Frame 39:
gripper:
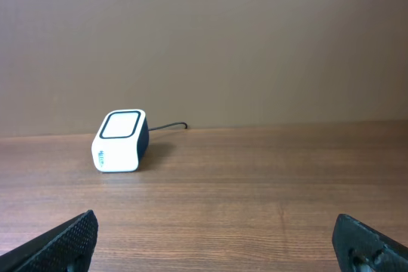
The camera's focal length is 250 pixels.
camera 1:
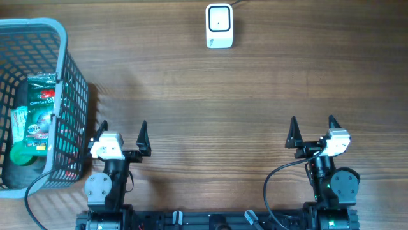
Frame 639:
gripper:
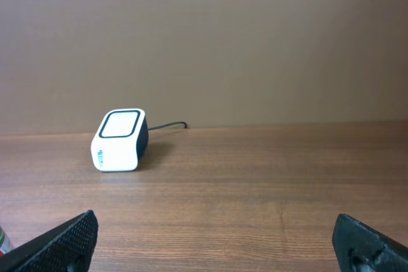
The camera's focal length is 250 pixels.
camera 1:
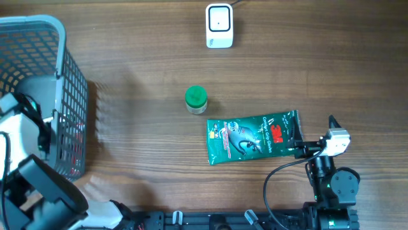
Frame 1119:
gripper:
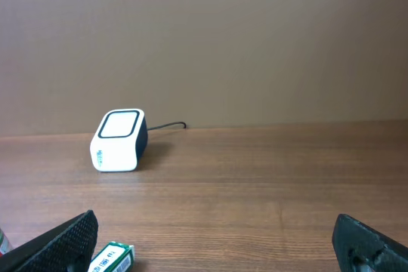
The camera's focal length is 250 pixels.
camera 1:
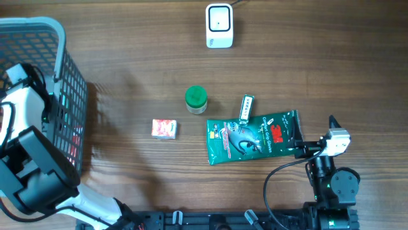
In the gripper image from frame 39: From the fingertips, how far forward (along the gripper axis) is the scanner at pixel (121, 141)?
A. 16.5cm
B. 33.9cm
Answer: B.
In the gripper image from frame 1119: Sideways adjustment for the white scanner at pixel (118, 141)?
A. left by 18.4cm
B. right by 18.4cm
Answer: A.
